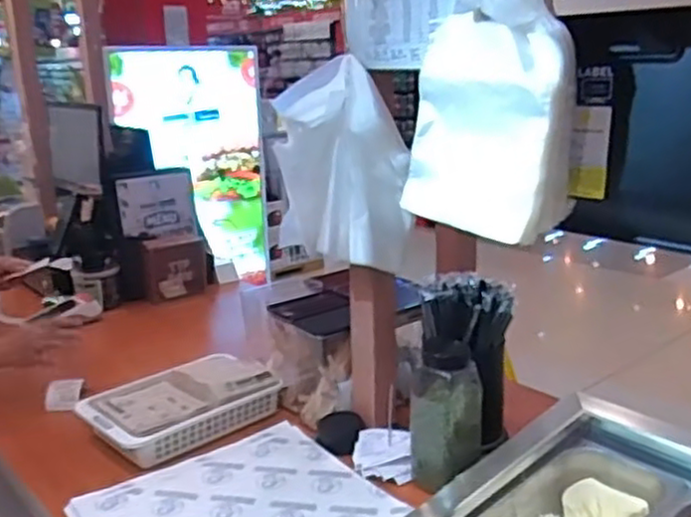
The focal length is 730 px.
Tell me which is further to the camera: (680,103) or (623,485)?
(623,485)

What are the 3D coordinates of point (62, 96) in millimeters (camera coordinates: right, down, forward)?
(-945, -539, 2415)

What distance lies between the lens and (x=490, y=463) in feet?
3.487

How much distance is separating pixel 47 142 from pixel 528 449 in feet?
5.412

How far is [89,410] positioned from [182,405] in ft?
0.486

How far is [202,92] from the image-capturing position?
2.818m

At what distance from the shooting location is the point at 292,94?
1044 millimetres

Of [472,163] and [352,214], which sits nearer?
[472,163]

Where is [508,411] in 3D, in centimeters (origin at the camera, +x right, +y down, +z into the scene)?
(29.2, 27.3, 131.9)

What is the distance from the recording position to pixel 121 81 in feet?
8.609

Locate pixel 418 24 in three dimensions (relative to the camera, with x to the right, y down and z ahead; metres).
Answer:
(0.090, -0.291, 0.905)

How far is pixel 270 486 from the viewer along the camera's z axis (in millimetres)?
1038

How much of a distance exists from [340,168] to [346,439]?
0.417 metres

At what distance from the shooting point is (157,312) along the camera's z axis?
1.845 meters

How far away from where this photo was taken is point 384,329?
113.3 centimetres

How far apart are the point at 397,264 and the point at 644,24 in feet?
1.510

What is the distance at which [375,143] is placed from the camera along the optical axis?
3.196ft

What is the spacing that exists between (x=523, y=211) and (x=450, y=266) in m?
0.435

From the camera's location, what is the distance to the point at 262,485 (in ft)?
3.414

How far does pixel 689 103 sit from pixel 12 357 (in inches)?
46.75

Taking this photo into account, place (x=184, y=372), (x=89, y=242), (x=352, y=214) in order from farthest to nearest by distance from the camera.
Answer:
(x=89, y=242)
(x=184, y=372)
(x=352, y=214)

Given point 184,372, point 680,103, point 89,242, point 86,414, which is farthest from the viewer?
point 89,242

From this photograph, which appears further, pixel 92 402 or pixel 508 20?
pixel 92 402
